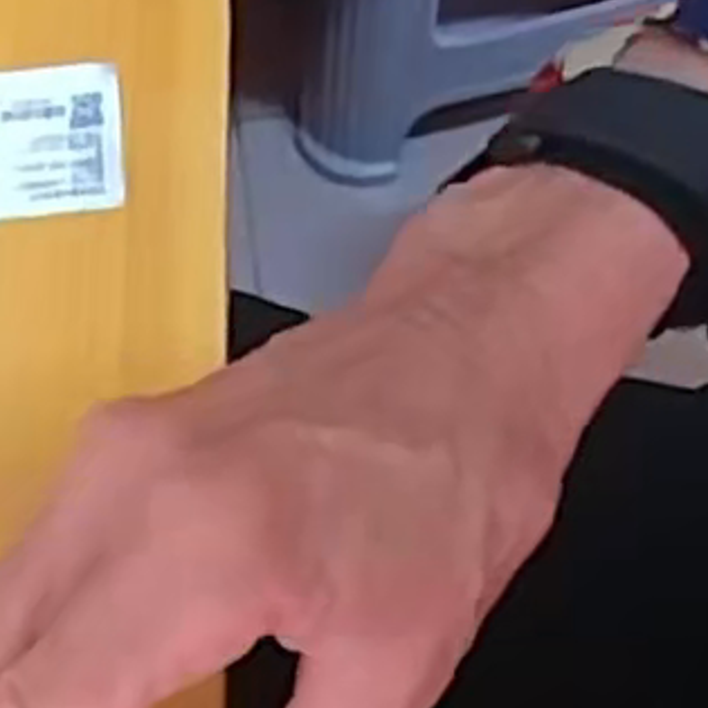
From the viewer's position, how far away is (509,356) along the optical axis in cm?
26.0

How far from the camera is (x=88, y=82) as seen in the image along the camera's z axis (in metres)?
0.409

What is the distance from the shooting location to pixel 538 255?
272 millimetres

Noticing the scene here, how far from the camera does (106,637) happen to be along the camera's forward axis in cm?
22.2

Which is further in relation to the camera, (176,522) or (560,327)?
(560,327)

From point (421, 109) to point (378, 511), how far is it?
0.710 metres

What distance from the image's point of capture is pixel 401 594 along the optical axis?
248 millimetres

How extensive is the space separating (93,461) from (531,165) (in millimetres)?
106

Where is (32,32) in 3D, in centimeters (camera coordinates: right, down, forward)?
(-9.1, -9.1, 41.9)

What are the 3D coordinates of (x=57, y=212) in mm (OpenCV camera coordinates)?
(-79, -37, 389)

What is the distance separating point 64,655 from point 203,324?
0.171 m

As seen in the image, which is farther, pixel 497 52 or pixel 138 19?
pixel 497 52

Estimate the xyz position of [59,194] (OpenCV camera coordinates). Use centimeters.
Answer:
(-7.8, -4.2, 39.1)

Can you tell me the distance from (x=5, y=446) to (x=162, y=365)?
45mm

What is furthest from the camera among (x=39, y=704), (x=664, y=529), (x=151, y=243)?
(x=664, y=529)

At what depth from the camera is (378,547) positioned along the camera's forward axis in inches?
9.64

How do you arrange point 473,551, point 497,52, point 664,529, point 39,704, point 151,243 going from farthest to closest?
point 497,52 → point 664,529 → point 151,243 → point 473,551 → point 39,704

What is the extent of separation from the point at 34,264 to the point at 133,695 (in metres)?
0.183

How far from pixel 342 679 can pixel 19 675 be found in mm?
58

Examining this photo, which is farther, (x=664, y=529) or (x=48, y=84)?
(x=664, y=529)

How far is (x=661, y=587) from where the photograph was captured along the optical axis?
0.461 m

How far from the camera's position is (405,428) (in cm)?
24.9

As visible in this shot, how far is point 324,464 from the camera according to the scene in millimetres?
238
